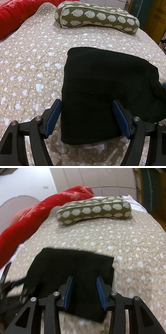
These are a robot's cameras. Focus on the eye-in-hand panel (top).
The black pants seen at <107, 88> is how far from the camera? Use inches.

4.9 in

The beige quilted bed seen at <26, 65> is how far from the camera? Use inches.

7.1 in

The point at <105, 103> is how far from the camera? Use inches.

4.6 in

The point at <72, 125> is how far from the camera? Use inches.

4.1 in

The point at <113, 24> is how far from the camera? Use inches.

12.8 in

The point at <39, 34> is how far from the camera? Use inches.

11.0 in

